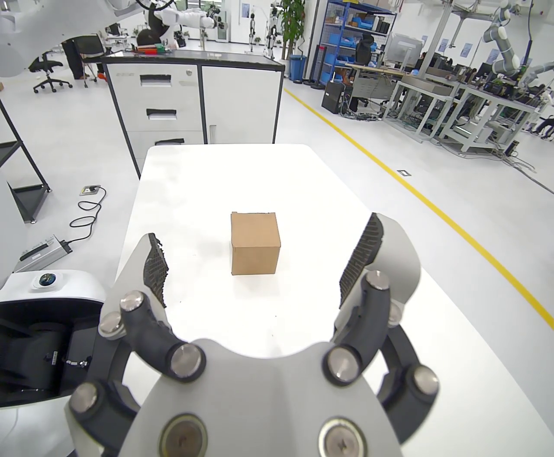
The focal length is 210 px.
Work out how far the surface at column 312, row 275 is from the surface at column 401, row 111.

About 425.0 cm

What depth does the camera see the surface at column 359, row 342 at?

About 6.5 cm

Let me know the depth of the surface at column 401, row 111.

About 339.7 cm

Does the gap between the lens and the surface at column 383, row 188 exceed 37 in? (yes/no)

Yes

